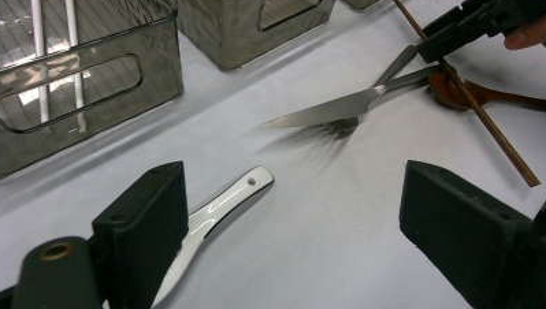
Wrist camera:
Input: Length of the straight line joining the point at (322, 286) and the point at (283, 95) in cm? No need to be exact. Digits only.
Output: 16
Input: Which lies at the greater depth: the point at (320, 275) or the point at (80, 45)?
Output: point at (320, 275)
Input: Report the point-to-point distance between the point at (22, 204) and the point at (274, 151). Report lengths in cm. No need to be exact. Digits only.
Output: 17
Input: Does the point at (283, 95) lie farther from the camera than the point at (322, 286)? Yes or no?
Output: yes
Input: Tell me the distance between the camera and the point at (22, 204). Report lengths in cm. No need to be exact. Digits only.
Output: 19
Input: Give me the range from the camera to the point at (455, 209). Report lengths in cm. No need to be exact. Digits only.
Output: 8
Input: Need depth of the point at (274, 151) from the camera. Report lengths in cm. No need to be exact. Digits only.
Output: 24
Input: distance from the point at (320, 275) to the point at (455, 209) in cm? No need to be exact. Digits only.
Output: 14
